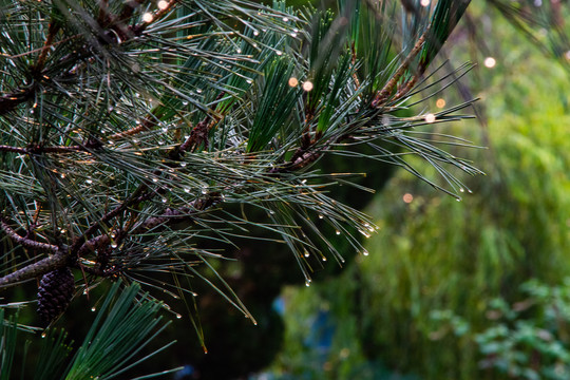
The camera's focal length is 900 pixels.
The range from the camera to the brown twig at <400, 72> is 0.775 meters.
